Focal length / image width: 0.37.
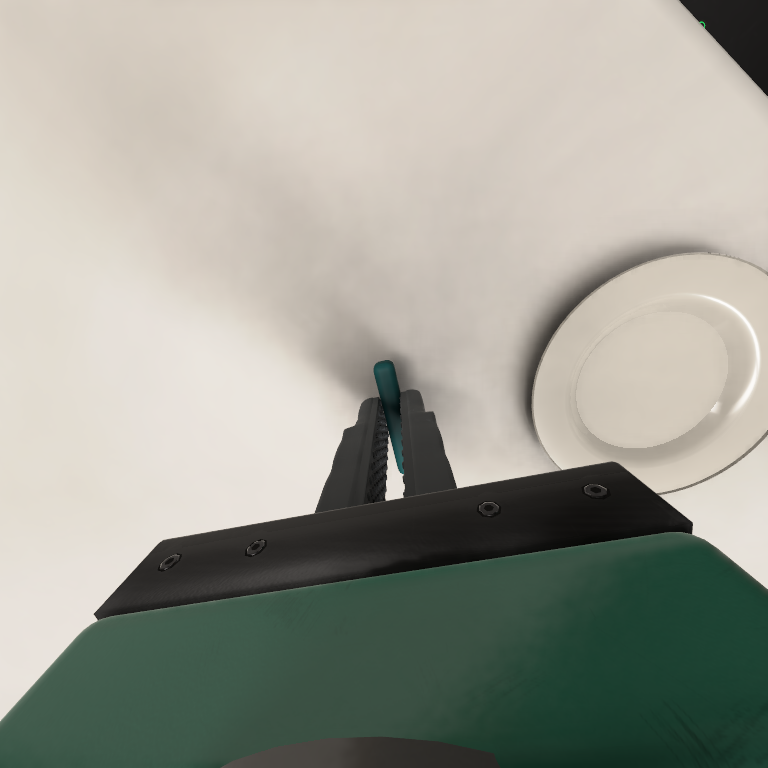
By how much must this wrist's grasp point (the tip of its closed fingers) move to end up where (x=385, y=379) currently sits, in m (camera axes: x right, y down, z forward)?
(-0.005, -0.019, -0.010)

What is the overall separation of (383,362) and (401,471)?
6.8 cm

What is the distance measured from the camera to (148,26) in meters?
0.155

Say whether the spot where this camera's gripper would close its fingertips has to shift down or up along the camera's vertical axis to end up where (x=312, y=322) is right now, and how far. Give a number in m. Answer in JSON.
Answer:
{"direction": "up", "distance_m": 0.055}

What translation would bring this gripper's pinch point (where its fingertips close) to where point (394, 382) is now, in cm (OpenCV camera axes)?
(0.0, -1.8, -0.9)

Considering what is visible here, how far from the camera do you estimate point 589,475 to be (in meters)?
0.066

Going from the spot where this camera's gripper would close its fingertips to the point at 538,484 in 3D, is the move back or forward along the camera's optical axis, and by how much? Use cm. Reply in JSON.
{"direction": "back", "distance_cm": 11.8}

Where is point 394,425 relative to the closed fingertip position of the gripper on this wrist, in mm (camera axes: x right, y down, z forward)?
(0, 7, -2)

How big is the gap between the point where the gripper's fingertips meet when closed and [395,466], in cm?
5.8

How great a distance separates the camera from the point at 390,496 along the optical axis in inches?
9.16

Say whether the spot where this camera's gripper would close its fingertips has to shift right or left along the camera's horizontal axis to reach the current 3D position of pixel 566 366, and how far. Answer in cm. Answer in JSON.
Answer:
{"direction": "right", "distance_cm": 10.1}

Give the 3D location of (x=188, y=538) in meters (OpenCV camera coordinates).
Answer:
(-0.048, 0.038, 0.078)

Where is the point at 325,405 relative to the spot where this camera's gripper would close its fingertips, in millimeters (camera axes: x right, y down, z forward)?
(-45, -2, 28)

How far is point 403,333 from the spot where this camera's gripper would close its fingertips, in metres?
0.050

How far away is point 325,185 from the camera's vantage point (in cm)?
17.3

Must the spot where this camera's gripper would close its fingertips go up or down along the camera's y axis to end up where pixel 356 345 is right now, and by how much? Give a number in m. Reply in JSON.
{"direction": "up", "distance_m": 0.041}

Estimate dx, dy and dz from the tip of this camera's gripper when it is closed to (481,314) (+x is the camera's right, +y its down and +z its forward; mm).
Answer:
(53, -59, 6)

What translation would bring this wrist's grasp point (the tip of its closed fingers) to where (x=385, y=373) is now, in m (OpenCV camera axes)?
(-0.005, -0.023, -0.011)
